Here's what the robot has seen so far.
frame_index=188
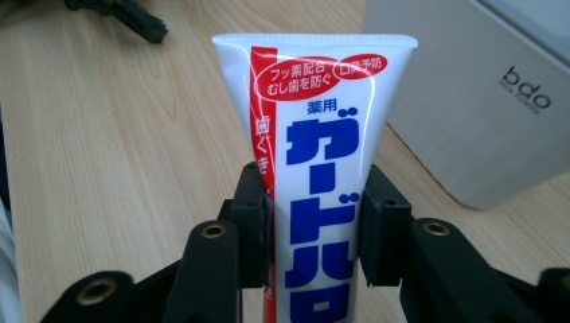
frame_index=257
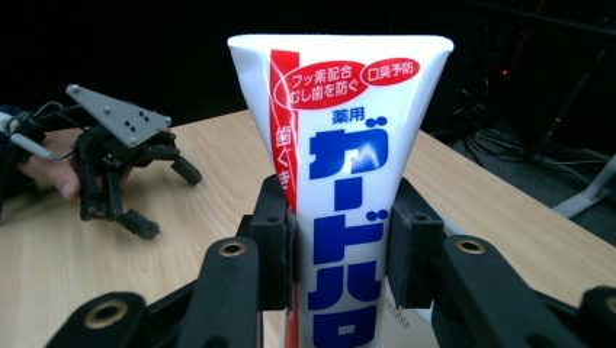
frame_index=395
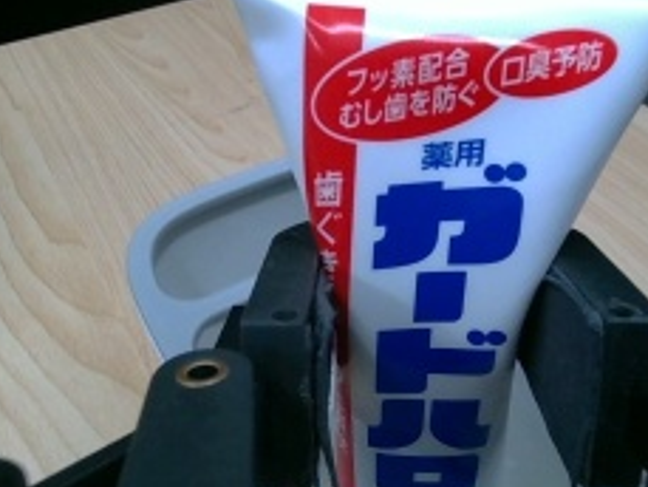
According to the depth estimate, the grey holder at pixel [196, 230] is 6.4 in from the camera.
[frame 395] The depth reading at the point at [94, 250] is 12.2 in.
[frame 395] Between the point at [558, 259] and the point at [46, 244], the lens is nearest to the point at [558, 259].
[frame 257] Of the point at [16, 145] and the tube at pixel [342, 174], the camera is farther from the point at [16, 145].
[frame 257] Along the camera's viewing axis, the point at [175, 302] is 2.5 in out.
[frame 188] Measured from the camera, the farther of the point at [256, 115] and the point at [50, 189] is the point at [50, 189].
